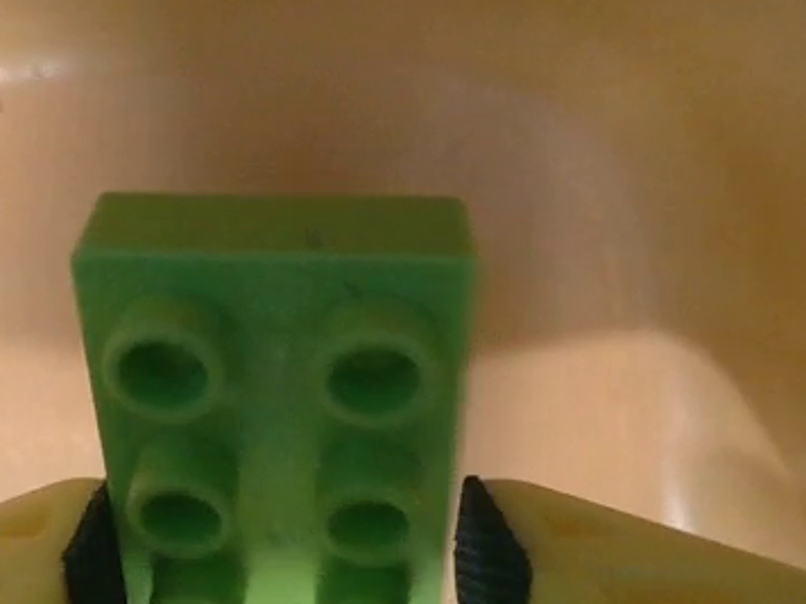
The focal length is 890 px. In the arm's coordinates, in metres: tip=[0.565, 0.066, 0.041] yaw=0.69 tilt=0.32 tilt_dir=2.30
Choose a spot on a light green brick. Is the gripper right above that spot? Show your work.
Light green brick: at (277, 322)
Where the gripper would land: (292, 523)
Gap right in the picture ≈ -0.001 m
Gap up in the picture ≈ 0.027 m
Picture right, in the arm's axes = (cos(yaw), sin(yaw)) = (cos(0.69), sin(0.69)) = (0.771, 0.637)
Picture up, in the arm's axes = (-sin(yaw), cos(yaw)) = (-0.637, 0.771)
Move = gap right × picture right + gap up × picture up = -0.001 × (0.771, 0.637) + 0.027 × (-0.637, 0.771) = (-0.018, 0.020) m
Goal = tip + move = (0.565, 0.066) + (-0.018, 0.020) = (0.547, 0.086) m
Distance to move = √((-0.018)² + 0.020²) = 0.027 m
Lined up (within 0.02 m)? 0.027 ≥ 0.02, so no
